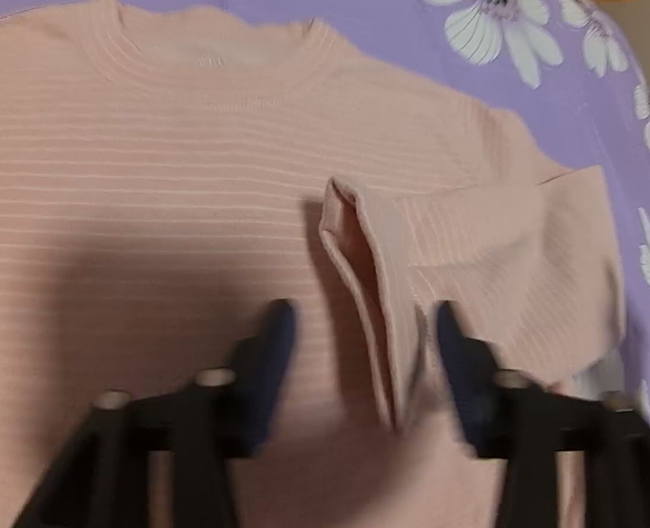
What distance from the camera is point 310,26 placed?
177mm

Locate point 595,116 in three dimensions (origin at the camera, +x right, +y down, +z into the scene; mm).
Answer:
(328, -173, 324)

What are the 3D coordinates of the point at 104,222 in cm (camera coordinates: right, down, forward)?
(-7.7, -1.2, 10.8)

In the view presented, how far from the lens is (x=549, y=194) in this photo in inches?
8.51

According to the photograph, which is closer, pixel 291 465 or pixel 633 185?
pixel 291 465

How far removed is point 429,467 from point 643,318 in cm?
30.5

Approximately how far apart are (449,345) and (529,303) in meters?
0.11

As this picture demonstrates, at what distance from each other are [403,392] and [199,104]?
0.449 feet

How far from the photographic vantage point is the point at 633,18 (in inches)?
28.78

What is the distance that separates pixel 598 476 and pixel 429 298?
106 millimetres

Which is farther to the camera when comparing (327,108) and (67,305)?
(327,108)

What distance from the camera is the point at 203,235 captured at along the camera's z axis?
12.2cm

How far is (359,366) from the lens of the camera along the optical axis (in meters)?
0.13

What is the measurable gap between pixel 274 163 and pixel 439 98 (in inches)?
4.93

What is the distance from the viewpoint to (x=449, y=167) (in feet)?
0.59

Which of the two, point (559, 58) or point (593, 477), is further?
point (559, 58)

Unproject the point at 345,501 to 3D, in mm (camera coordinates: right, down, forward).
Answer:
(4, 87, 112)

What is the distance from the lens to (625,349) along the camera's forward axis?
224 millimetres

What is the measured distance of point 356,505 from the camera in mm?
113

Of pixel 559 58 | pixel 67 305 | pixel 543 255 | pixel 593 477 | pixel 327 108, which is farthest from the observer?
pixel 559 58

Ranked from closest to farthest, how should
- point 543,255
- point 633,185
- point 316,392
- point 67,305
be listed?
point 67,305 < point 316,392 < point 543,255 < point 633,185

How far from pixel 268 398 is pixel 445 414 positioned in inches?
3.45

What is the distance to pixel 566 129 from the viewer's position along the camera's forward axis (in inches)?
10.63
